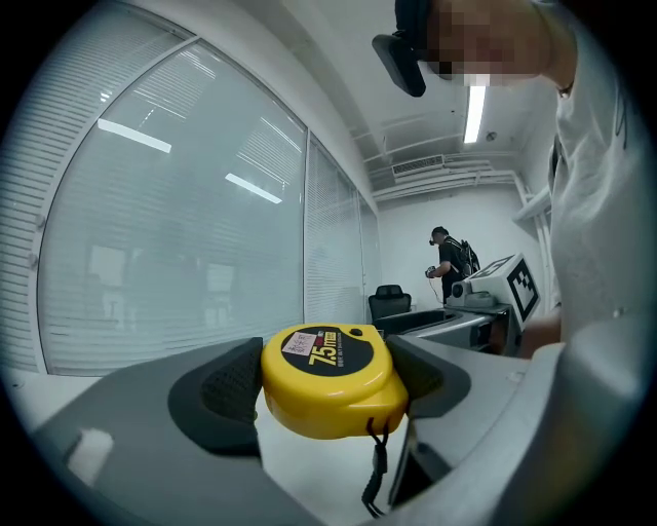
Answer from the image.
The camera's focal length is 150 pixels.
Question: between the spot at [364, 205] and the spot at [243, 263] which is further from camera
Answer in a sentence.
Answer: I think the spot at [364, 205].

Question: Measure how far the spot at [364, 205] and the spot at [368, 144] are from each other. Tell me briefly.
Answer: Around 1.21 m.

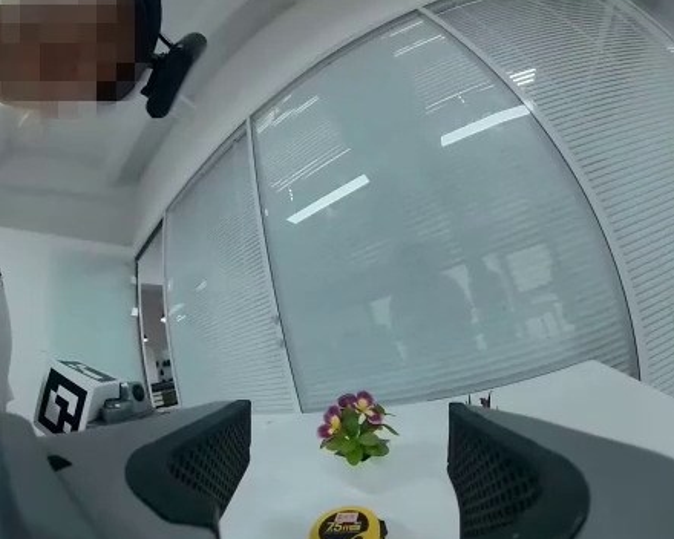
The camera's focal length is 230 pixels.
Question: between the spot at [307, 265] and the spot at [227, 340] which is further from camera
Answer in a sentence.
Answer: I think the spot at [227, 340].

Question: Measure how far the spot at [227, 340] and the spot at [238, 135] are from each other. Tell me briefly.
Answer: Around 1.18 m.

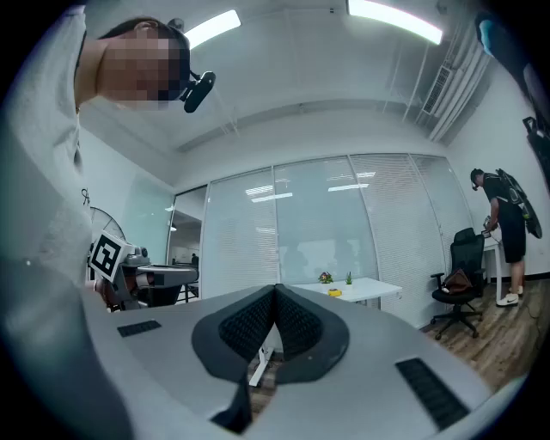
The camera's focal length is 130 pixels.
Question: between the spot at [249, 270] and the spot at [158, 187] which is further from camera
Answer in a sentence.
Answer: I think the spot at [158, 187].

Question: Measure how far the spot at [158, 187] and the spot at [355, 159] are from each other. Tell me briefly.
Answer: Around 3.20 m.

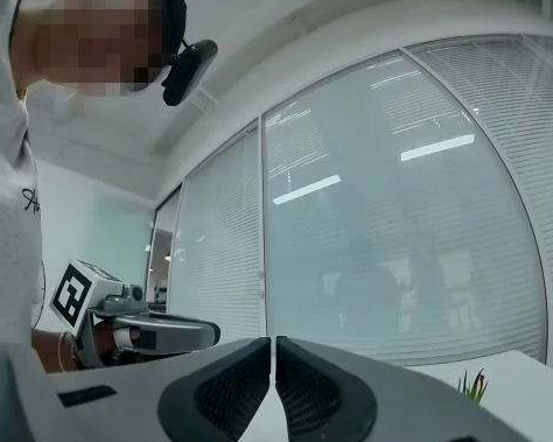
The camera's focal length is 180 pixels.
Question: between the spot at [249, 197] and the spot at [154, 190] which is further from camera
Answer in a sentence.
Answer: I think the spot at [154, 190].

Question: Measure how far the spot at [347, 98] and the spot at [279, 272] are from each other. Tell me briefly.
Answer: Around 1.00 m.

